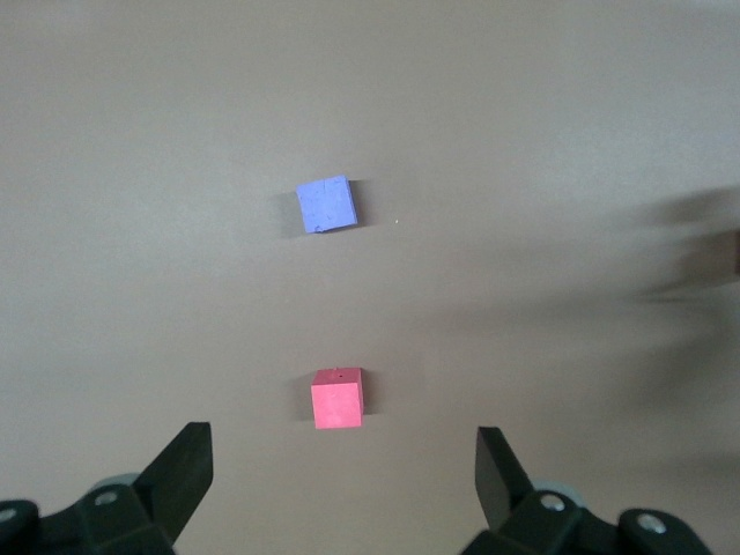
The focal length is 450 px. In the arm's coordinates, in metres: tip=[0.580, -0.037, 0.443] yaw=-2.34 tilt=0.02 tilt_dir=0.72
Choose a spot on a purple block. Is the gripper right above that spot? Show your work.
Purple block: at (325, 207)
Where the gripper would land: (374, 299)
Gap right in the picture ≈ -0.056 m
Gap up in the picture ≈ 0.121 m
Picture right, in the arm's axes = (cos(yaw), sin(yaw)) = (cos(-2.34), sin(-2.34)) = (-0.696, -0.718)
Picture up, in the arm's axes = (-sin(yaw), cos(yaw)) = (0.718, -0.696)
Move = gap right × picture right + gap up × picture up = -0.056 × (-0.696, -0.718) + 0.121 × (0.718, -0.696) = (0.126, -0.044) m
New position = tip + move = (0.580, -0.037) + (0.126, -0.044) = (0.706, -0.081) m
Length of the move = √(0.126² + (-0.044)²) = 0.133 m
Lined up (within 0.02 m)? 0.133 ≥ 0.02, so no
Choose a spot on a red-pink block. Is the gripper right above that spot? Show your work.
Red-pink block: at (338, 399)
Where the gripper would land: (374, 299)
Gap right in the picture ≈ -0.047 m
Gap up in the picture ≈ -0.122 m
Picture right, in the arm's axes = (cos(yaw), sin(yaw)) = (cos(-2.34), sin(-2.34)) = (-0.696, -0.718)
Picture up, in the arm's axes = (-sin(yaw), cos(yaw)) = (0.718, -0.696)
Move = gap right × picture right + gap up × picture up = -0.047 × (-0.696, -0.718) + (-0.122) × (0.718, -0.696) = (-0.055, 0.119) m
New position = tip + move = (0.580, -0.037) + (-0.055, 0.119) = (0.525, 0.082) m
Length of the move = √((-0.055)² + 0.119²) = 0.131 m
Lined up (within 0.02 m)? 0.131 ≥ 0.02, so no
